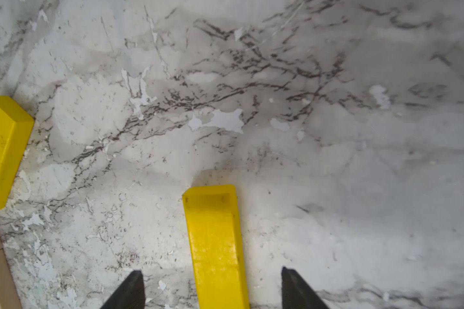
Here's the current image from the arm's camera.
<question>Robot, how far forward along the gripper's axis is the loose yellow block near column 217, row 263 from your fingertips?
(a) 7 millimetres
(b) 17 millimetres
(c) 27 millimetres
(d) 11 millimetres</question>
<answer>(c) 27 millimetres</answer>
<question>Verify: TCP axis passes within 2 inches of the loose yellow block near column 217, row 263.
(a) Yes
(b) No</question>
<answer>(a) Yes</answer>
